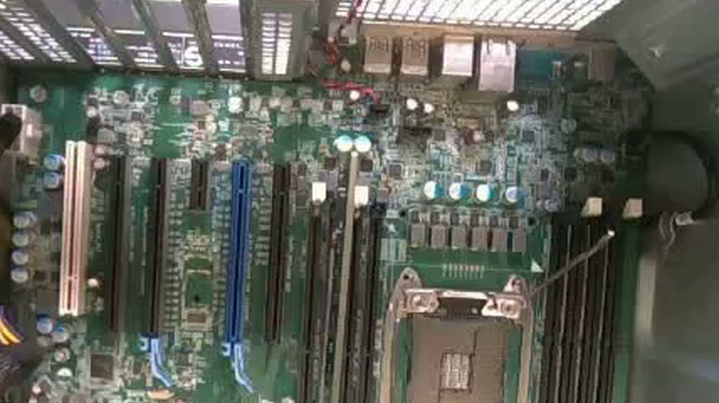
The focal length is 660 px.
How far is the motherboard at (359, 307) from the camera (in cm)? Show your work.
True size ~ 31.3 cm
Endpoints: (2, 317), (632, 300)
Size in pixels = sqrt((632 - 2)**2 + (317 - 300)**2) = 630 px
Depth = focal length * true size / size in pixels = 660 * 31.3 / 630 = 32.8 cm
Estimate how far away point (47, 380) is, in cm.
33.6
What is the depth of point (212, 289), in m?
0.336
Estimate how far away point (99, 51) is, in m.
0.302
